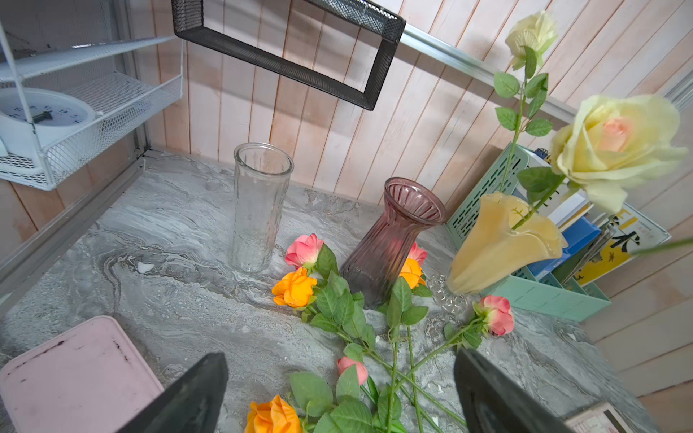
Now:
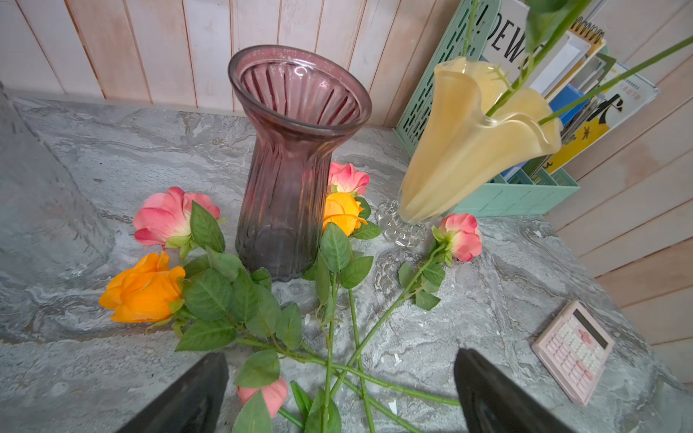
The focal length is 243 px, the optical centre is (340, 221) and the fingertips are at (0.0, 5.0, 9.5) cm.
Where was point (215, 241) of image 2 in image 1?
[333, 269]
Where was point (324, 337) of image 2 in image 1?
[389, 353]
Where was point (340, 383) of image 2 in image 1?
[398, 388]
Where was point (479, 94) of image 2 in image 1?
[507, 216]
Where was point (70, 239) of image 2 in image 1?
[252, 251]
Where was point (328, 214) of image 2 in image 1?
[401, 271]
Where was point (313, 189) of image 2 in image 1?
[397, 253]
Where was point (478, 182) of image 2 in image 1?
[506, 271]
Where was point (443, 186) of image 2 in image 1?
[481, 270]
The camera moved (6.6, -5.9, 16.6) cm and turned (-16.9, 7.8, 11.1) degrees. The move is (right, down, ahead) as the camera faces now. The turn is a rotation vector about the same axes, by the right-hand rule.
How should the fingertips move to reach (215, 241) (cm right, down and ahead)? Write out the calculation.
In image 1: (333, 269)
Lens distortion: small
Without the rotation = (333, 269) rotated by (16.9, -7.8, -11.1) degrees = (302, 201)
Shift in x = 302 - 215 = 87 px
Pixels from centre = 302 - 340 = -38 px
Depth = (focal length * move right - pixels from centre * move ahead) / shift = (243 * 6.6 - (-38) * 16.6) / 87 = (1603.8 - (-630.8)) / 87 = 2234.6 / 87 = 25.7 cm
Right of the camera = (x - centre x) * depth / focal length = (215 - 340) * 25.7 / 243 = -13.2 cm
Down from the camera = (y - centre y) * depth / focal length = (241 - 221) * 25.7 / 243 = 2.1 cm
Offset = (right, down, depth) - fingertips = (-13.2, 2.1, 25.7) - (0.0, 5.0, 9.5) = (-13.2, -2.9, 16.2) cm
If I closed now, would that point be between the fingertips? no
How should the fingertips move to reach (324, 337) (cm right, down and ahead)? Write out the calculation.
In image 1: (389, 353)
Lens distortion: small
Without the rotation = (389, 353) rotated by (16.9, -7.8, -11.1) degrees = (367, 262)
Shift in y = 262 - 337 = -75 px
Pixels from centre = 262 - 221 = 41 px
Depth = (focal length * move down - pixels from centre * move ahead) / shift = (243 * (-5.9) - 41 * 16.6) / (-75) = (-1433.7 - 680.6) / (-75) = -2114.3 / (-75) = 28.2 cm
Right of the camera ≈ -1.9 cm
Down from the camera ≈ 12.5 cm
Offset = (right, down, depth) - fingertips = (-1.9, 12.5, 28.2) - (0.0, 5.0, 9.5) = (-1.9, 7.5, 18.7) cm
If I closed now, would that point be between the fingertips? no
